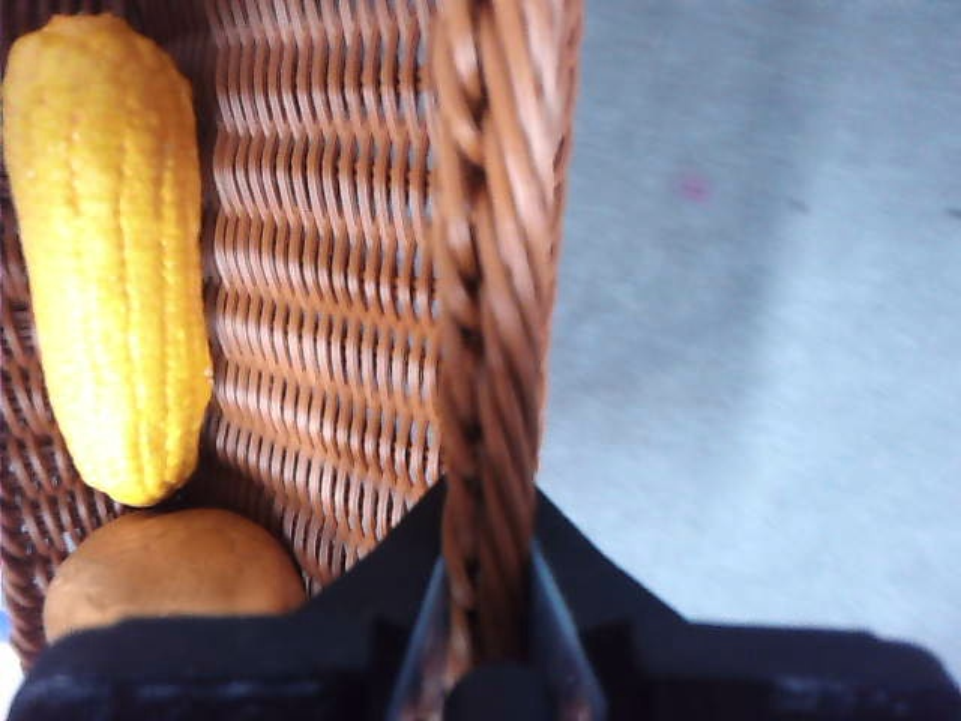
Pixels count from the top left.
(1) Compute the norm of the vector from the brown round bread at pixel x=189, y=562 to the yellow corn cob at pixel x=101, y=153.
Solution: About 10.8 cm.
